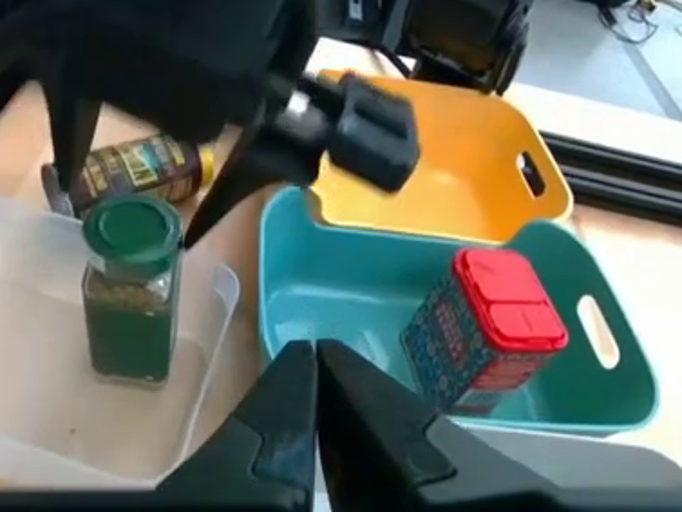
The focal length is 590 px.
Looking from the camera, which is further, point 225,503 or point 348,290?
point 348,290

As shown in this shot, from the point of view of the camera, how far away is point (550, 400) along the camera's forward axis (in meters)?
0.370

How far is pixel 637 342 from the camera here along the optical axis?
327mm

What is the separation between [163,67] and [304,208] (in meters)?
0.222

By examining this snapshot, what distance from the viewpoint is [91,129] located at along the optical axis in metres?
0.237

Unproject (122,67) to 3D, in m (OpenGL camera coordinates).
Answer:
(-0.054, 0.046, -0.139)

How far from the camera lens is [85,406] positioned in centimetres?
29.7

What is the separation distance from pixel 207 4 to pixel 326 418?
0.340 ft

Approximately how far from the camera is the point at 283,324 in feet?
1.209

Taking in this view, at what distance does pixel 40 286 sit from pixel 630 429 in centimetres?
32.4

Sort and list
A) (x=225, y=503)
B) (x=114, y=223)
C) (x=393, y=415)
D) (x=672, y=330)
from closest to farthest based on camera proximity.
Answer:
(x=225, y=503)
(x=393, y=415)
(x=114, y=223)
(x=672, y=330)

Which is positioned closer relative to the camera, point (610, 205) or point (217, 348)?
point (217, 348)

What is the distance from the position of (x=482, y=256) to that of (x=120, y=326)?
195 millimetres

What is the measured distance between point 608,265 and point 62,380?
0.421 metres

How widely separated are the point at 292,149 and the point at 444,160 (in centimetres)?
32.1

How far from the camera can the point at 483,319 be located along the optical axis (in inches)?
12.01

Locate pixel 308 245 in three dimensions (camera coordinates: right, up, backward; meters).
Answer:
(-0.022, 0.007, -0.373)

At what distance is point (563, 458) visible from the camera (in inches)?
11.18

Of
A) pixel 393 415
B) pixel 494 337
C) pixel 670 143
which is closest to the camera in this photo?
pixel 393 415

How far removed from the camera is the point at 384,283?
1.323ft

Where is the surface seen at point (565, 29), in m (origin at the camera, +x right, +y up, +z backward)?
(1.054, 1.080, -2.986)

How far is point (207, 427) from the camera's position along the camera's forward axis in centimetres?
31.2

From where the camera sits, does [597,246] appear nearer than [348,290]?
No
